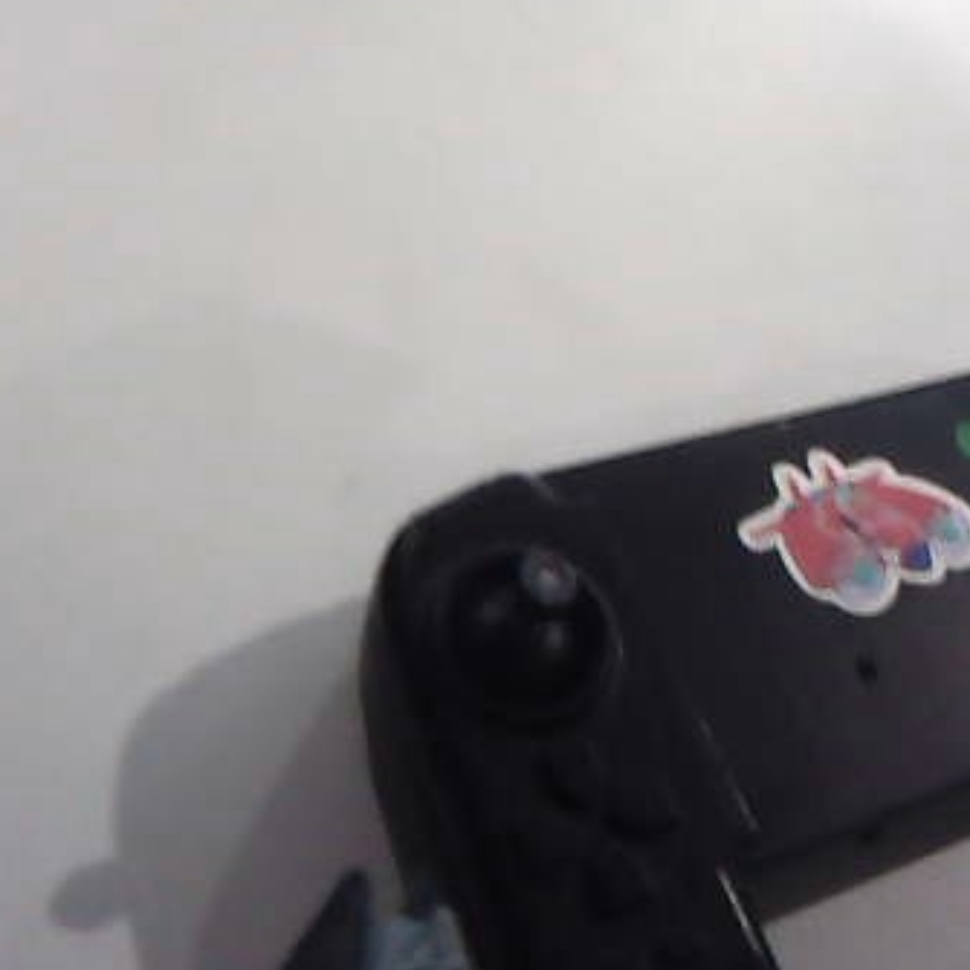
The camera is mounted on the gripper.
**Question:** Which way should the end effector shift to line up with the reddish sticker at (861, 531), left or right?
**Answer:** right

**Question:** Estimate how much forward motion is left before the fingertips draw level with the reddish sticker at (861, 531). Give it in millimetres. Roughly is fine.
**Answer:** about 148 mm

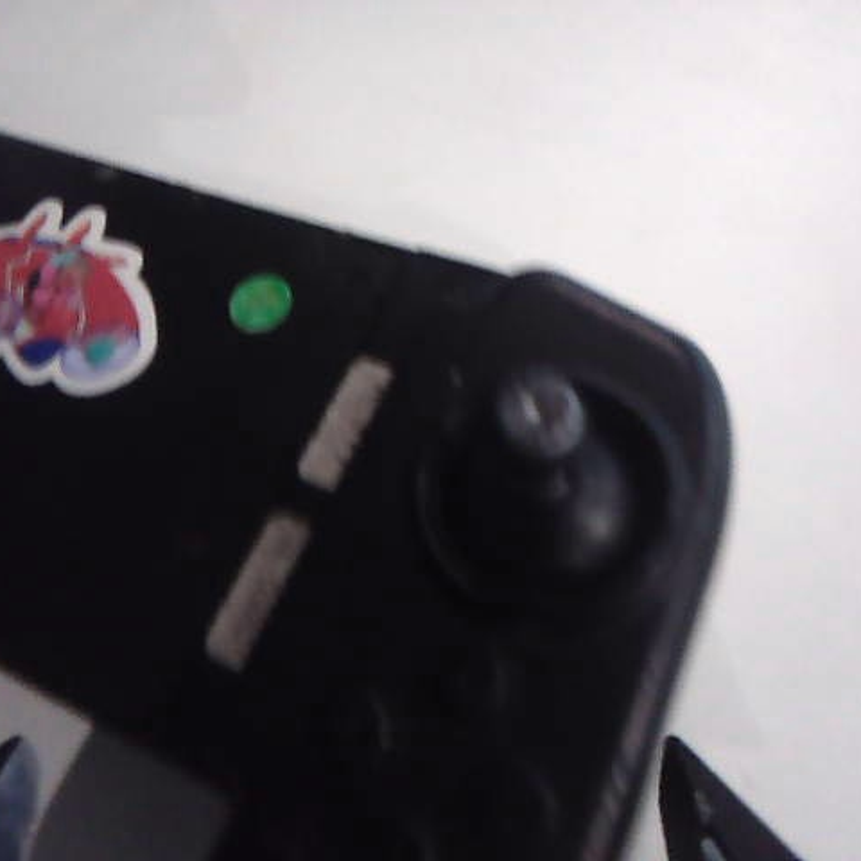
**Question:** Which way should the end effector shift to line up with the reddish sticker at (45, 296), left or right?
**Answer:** left

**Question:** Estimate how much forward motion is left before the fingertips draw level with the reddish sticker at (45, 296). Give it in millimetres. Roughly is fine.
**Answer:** about 61 mm

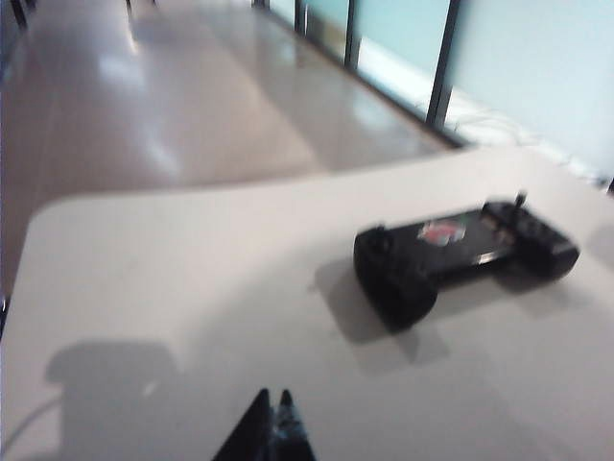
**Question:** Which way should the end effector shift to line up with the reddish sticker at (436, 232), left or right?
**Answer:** right

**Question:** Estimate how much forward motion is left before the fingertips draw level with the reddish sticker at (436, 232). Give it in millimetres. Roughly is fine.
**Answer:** about 343 mm

